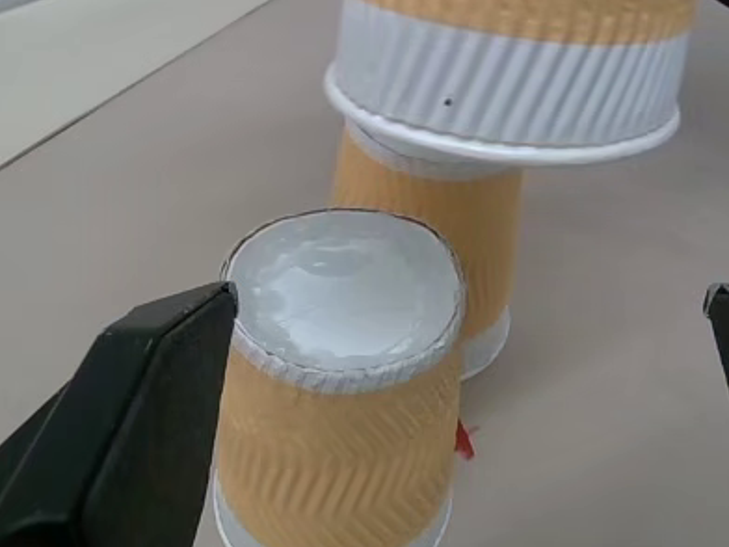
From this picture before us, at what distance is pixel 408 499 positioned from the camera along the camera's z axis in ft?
0.570

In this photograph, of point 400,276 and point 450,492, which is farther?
point 450,492

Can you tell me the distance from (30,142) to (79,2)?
14.1 cm

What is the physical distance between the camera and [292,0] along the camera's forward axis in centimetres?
45.3

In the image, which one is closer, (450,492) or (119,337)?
(119,337)

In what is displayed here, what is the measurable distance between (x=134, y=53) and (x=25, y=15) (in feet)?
0.247

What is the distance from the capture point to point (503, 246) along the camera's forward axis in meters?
0.222

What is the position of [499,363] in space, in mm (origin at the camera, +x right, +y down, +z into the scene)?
(47, 32, 256)

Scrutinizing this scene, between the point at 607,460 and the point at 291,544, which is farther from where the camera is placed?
the point at 607,460

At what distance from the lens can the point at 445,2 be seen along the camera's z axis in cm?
12.3

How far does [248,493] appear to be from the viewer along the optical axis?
17.6cm

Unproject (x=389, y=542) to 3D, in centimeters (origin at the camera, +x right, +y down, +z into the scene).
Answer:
(0.6, 6.6, 18.0)

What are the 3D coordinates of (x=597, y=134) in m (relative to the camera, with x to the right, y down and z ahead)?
(0.042, -0.025, 0.128)

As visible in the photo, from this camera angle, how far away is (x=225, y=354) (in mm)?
99

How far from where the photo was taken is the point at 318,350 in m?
0.148

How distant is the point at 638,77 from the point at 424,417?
0.271 feet

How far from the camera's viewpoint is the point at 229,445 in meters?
0.173

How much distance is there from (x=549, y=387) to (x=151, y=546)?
0.646 feet

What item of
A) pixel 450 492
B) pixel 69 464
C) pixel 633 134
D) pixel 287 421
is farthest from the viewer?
pixel 450 492

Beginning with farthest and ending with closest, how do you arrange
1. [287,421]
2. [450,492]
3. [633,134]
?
[450,492] → [287,421] → [633,134]

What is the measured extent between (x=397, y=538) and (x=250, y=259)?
0.078 m

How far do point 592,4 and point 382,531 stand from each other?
12.5 cm

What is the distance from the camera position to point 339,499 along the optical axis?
0.537 feet
